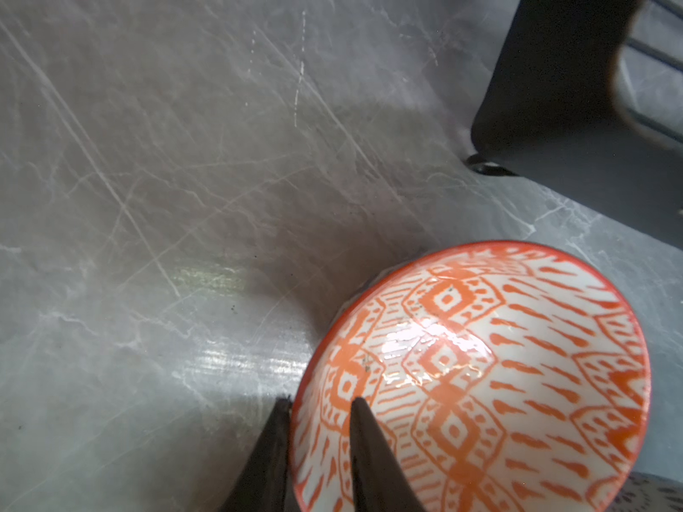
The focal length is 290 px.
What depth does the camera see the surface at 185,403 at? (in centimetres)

13.6 centimetres

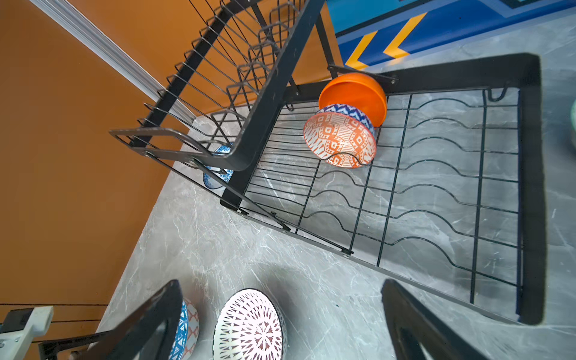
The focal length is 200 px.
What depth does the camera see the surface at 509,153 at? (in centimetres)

25.3 centimetres

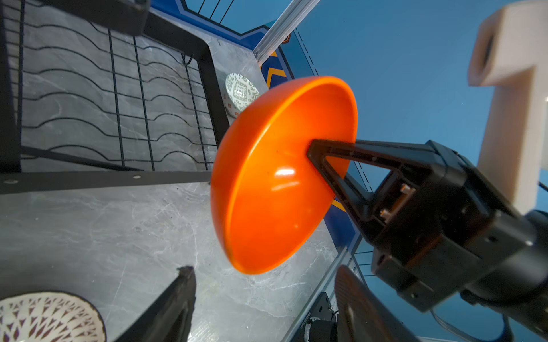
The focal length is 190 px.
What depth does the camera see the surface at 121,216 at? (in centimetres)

26.4 centimetres

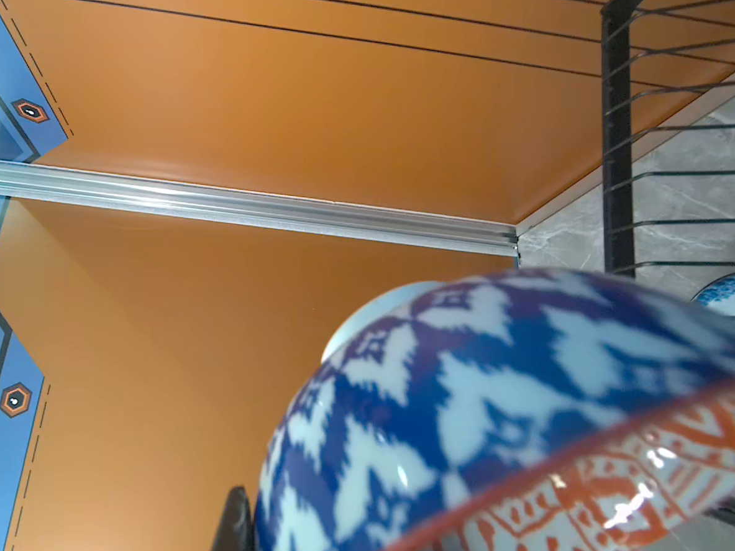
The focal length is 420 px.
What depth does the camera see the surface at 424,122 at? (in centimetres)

57.3 centimetres

